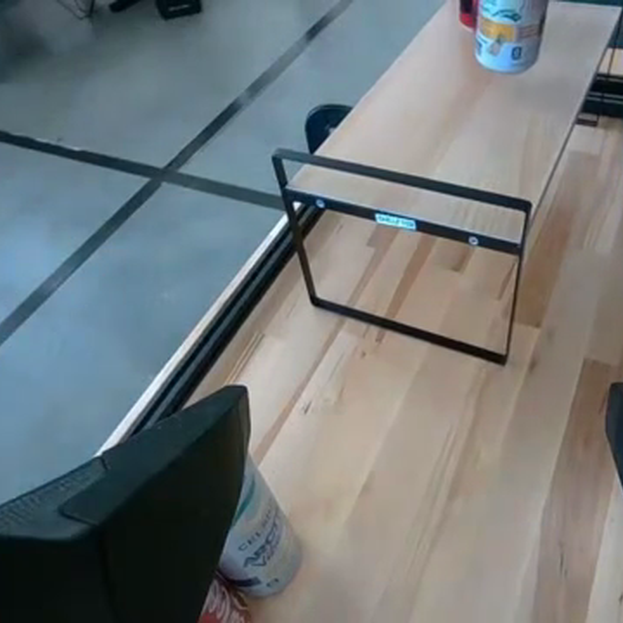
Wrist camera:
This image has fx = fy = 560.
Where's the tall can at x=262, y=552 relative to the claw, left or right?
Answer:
Left, no doubt.
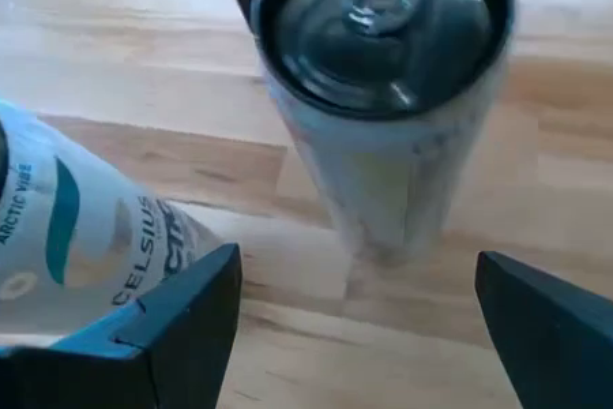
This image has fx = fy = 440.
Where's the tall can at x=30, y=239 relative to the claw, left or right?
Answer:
Left, no doubt.
